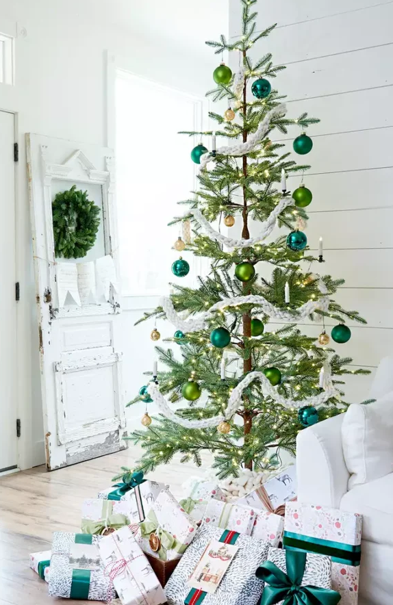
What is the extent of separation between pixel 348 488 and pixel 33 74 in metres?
2.90

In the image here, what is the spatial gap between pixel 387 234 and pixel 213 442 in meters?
1.22

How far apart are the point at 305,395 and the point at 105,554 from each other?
0.94 metres

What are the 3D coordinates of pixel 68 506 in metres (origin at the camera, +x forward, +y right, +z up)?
(3.10, -0.59, -0.94)

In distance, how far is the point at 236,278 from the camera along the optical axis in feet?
8.56

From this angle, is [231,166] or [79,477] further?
[79,477]

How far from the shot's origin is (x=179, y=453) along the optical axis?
4.15m

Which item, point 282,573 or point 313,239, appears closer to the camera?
point 282,573

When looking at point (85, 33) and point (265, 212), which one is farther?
point (85, 33)

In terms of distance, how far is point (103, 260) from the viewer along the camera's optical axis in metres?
4.18

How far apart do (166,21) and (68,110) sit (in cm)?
92

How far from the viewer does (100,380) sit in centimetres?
416

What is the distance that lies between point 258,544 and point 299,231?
3.58 ft

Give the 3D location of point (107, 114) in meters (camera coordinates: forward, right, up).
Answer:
(4.35, -0.57, 1.20)

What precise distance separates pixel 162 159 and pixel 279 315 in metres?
2.85

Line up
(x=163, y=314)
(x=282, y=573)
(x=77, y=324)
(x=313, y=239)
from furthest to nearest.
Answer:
(x=77, y=324)
(x=313, y=239)
(x=163, y=314)
(x=282, y=573)

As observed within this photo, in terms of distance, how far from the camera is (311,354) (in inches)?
122

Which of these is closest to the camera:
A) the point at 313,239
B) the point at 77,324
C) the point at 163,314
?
the point at 163,314

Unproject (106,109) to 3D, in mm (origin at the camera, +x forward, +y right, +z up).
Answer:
(4341, -573, 1232)

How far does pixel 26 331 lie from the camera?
3.78 metres

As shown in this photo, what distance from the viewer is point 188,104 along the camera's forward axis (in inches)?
206

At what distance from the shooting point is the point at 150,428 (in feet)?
8.81

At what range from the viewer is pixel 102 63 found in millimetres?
4310
